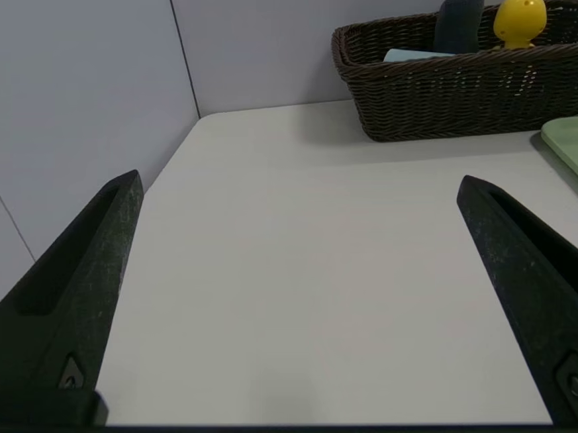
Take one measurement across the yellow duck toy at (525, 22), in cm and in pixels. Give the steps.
Physical size ≈ 5.1 cm
Opposite edges: (500, 7), (540, 32)
Size in the image = √((540 − 500)² + (32 − 7)²) = 47 px
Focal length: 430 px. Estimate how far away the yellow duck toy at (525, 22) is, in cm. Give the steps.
Depth = focal length × physical size / size in the image = 430 × 5.1 / 47 = 46.7 cm
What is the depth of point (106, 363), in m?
0.283
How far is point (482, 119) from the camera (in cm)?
45.8
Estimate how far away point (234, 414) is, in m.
0.237
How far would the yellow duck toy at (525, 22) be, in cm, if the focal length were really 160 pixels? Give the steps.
Depth = focal length × physical size / size in the image = 160 × 5.1 / 47 = 17.4 cm
